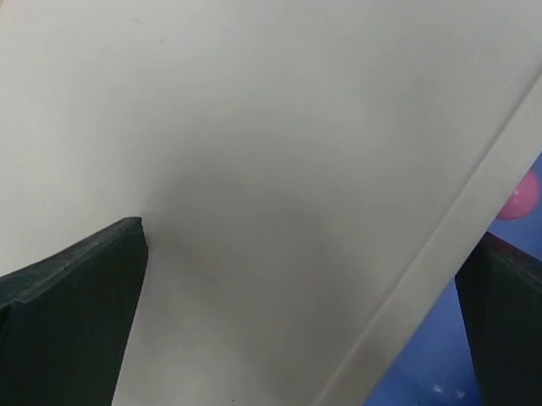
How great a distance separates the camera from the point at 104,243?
0.124 m

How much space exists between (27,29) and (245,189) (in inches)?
3.63

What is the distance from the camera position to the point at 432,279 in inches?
4.85

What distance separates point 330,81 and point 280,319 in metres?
0.065

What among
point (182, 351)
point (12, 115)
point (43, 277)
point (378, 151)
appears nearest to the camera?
point (43, 277)

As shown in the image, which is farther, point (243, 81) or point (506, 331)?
point (243, 81)

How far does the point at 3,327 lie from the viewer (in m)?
0.083

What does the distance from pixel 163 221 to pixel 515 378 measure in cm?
9.8

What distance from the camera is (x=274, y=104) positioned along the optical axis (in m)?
0.137

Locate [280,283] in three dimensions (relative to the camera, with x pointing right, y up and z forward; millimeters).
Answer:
(3, -21, 138)

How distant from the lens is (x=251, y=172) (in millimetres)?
140

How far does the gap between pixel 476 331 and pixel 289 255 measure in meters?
0.051

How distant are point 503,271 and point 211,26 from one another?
0.328 feet

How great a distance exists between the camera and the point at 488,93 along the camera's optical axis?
0.380ft

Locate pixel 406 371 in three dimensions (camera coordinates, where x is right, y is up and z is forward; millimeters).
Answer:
(91, -113, 344)

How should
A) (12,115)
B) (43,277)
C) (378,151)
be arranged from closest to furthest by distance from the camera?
(43,277) < (378,151) < (12,115)

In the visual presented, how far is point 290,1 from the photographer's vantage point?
0.135m

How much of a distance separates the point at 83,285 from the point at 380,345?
7.2 centimetres

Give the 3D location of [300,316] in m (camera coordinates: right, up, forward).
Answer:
(0.008, -0.030, 0.137)

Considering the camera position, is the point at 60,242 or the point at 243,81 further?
the point at 60,242

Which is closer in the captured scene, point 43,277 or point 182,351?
point 43,277

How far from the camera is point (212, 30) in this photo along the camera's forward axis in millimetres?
143

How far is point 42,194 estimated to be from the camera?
164 mm
